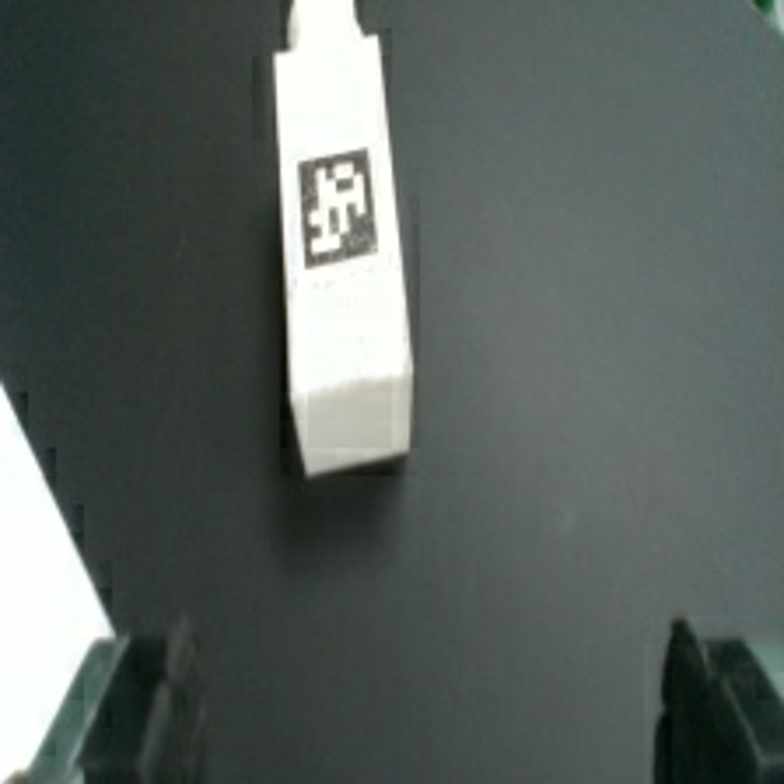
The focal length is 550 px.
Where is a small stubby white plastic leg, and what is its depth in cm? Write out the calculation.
Pixel: (348, 313)
Edge pixels: (286, 238), (398, 234)
Apparent span = √((398 - 286)² + (238 - 234)²) = 112 px
Physical span ≈ 2.9 cm
Depth = focal length · physical span / apparent span = 550 · 2.9 / 112 = 14.2 cm
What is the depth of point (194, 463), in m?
0.161
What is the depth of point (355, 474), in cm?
16.0
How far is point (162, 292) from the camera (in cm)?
17.5
